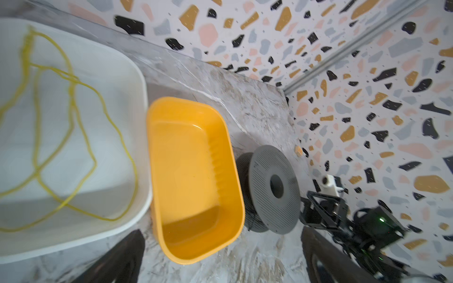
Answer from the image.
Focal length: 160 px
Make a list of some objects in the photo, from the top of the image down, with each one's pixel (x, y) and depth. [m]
gray plastic spool: [273, 186], 0.406 m
white plastic bin: [108, 192], 0.236 m
yellow plastic tray: [197, 208], 0.314 m

